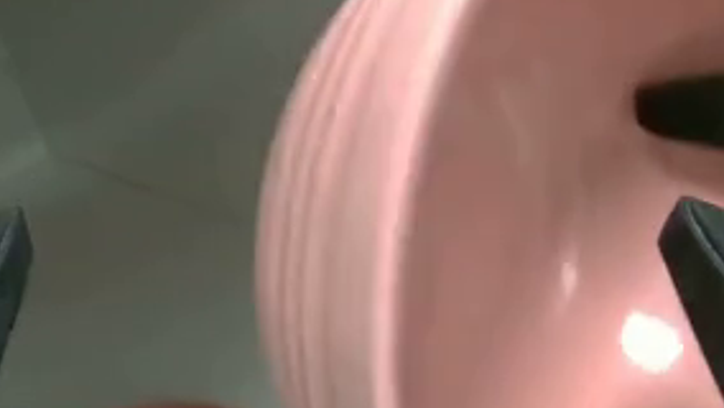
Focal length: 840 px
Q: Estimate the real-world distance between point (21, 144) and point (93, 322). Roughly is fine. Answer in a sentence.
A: The 3D distance between point (21, 144) and point (93, 322) comes to 9 in.
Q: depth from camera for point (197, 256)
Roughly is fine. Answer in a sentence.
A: The z-distance from the camera to point (197, 256) is 22 in.
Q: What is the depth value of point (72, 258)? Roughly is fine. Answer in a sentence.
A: The distance between the camera and point (72, 258) comes out to 22 in.
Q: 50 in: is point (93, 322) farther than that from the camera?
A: nope
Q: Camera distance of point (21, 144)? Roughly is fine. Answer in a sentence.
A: In camera coordinates, point (21, 144) has a depth of 26 in.
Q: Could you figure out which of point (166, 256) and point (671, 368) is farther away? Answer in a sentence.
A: In terms of distance to the camera, between point (166, 256) and point (671, 368) the larger belongs to point (166, 256).
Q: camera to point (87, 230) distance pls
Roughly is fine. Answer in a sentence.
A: Point (87, 230) sits 23 in from the camera.
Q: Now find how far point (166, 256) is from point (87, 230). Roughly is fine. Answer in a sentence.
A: The vector from point (87, 230) to point (166, 256) has a length of 3 in.
